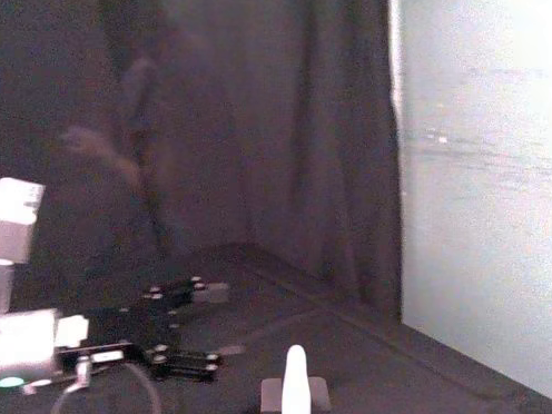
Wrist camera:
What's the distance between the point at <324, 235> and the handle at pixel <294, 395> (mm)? 789 mm
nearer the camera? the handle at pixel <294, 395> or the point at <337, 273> the handle at pixel <294, 395>
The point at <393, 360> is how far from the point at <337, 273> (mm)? 453 mm
